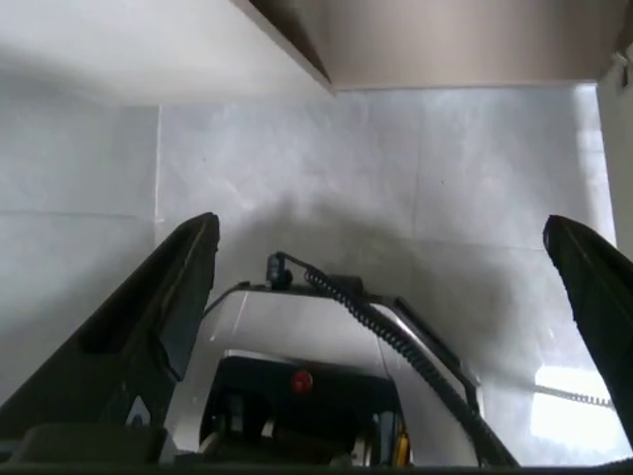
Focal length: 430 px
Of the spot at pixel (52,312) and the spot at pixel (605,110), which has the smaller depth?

The spot at pixel (605,110)

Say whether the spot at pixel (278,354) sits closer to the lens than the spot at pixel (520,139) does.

Yes

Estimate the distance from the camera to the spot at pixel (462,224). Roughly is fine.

Roughly 750 mm

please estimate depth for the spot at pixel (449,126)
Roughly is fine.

Roughly 754 mm

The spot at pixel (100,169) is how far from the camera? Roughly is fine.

Roughly 854 mm

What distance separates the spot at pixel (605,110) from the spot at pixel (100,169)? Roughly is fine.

Roughly 850 mm

